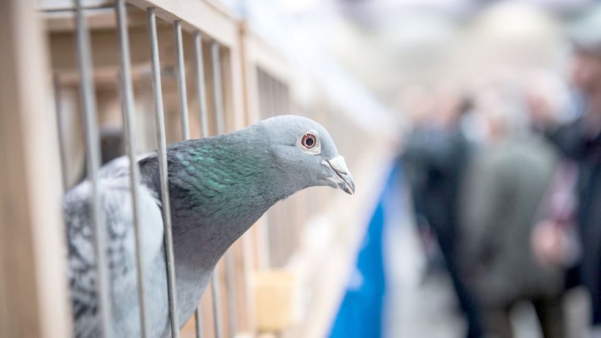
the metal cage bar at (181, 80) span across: 0.4 centimeters
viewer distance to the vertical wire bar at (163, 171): 39.4 centimeters
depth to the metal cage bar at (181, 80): 40.5 centimeters
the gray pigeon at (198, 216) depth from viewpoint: 40.1 centimeters
